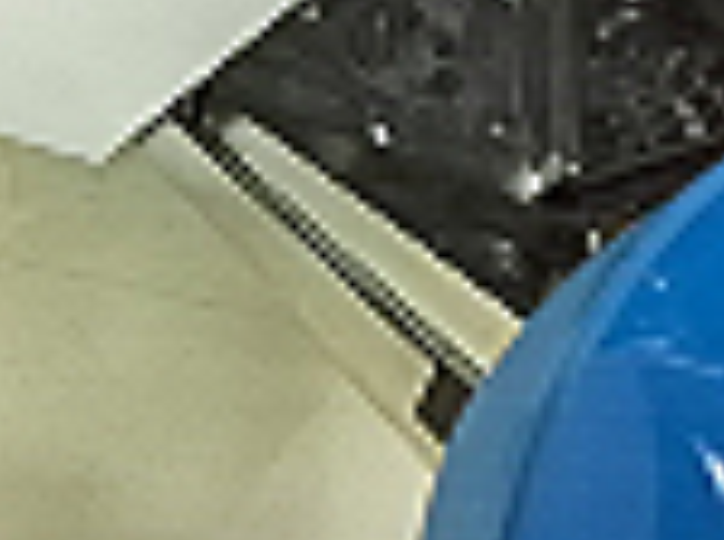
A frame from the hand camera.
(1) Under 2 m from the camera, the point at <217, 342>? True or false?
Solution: true
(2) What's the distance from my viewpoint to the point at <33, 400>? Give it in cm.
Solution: 87.2 cm
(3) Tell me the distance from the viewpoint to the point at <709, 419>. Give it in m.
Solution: 0.219 m
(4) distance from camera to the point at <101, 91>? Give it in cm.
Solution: 73.0 cm
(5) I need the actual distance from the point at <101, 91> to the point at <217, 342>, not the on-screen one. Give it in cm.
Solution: 37.9 cm
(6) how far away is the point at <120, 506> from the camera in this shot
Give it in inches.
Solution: 35.8 in
